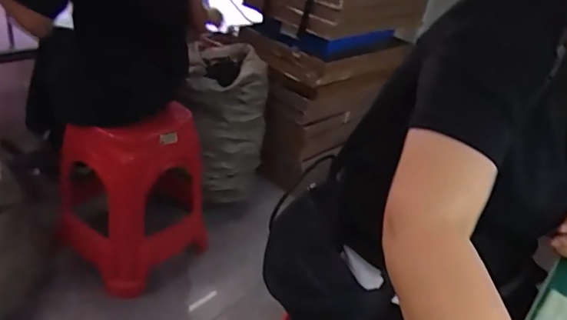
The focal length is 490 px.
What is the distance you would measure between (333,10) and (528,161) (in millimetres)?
1172

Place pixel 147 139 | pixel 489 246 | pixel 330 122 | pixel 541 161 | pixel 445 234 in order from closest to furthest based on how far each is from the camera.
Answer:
pixel 445 234, pixel 541 161, pixel 489 246, pixel 147 139, pixel 330 122

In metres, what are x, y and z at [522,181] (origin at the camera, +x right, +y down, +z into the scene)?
(0.303, 0.027, 0.624)

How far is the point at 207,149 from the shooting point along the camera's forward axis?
166.0 centimetres

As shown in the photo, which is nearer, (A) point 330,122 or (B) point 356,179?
(B) point 356,179

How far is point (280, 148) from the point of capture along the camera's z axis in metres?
1.914

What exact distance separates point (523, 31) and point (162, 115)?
3.414 ft

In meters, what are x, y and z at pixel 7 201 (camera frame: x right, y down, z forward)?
(-0.655, 0.099, 1.170)

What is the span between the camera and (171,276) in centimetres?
147.7

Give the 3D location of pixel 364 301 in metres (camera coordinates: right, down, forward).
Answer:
(0.100, 0.174, 0.608)

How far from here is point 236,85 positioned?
65.33 inches

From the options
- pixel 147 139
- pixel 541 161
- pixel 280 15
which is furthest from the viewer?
pixel 280 15

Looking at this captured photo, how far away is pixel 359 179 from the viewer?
2.228 feet

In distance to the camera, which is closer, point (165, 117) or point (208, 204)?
point (165, 117)

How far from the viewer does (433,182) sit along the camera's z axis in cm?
44.4

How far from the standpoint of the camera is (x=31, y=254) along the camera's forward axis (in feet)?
4.129

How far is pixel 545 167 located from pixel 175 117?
992mm

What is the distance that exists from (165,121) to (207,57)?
50.7 centimetres

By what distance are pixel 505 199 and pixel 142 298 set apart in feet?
3.569

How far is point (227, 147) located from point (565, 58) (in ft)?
4.136

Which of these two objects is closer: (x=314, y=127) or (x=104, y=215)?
(x=104, y=215)

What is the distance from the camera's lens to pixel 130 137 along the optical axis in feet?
4.053

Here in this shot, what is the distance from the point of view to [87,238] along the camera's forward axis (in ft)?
4.524
